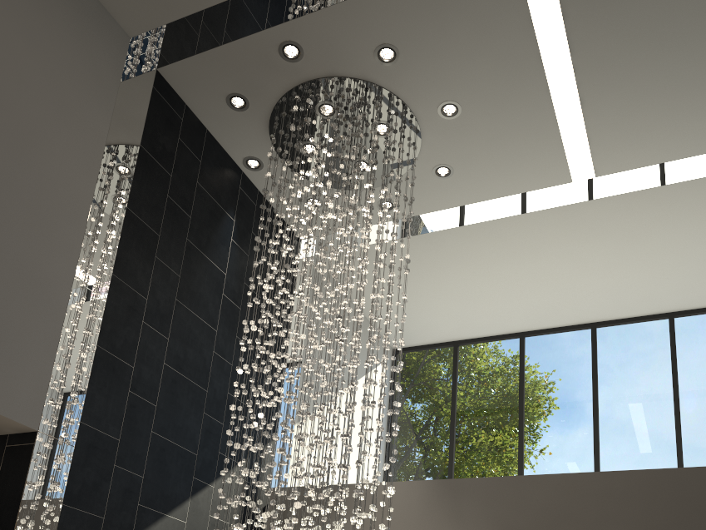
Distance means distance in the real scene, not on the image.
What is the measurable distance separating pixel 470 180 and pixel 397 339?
125 inches

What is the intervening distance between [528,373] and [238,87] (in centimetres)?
480

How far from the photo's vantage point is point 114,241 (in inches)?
209

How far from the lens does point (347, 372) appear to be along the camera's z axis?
8.42 m

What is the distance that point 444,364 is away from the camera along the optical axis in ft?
30.9

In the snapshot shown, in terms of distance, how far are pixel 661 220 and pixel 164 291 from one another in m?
4.67

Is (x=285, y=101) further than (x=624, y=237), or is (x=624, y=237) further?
(x=624, y=237)

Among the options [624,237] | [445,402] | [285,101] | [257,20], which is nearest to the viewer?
[257,20]

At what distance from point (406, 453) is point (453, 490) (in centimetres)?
298

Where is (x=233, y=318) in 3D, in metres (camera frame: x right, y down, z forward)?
(-1.06, 0.47, 6.47)

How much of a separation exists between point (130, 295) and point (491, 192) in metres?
3.48

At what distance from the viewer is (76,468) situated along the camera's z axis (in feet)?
14.7

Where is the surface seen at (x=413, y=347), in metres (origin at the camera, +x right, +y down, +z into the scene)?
(0.82, 1.09, 9.73)

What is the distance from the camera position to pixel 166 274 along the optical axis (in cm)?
576

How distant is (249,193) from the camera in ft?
23.5

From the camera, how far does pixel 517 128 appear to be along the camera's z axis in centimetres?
638

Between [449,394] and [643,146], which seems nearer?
[643,146]

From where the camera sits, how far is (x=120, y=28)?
5.92 meters

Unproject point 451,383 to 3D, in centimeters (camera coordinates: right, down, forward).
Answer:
(128, 149, 921)

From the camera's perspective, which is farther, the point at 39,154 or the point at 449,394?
the point at 449,394

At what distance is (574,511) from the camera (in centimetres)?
547

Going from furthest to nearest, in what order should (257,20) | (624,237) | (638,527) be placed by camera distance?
(624,237) → (257,20) → (638,527)

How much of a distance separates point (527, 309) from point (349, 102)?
12.0ft
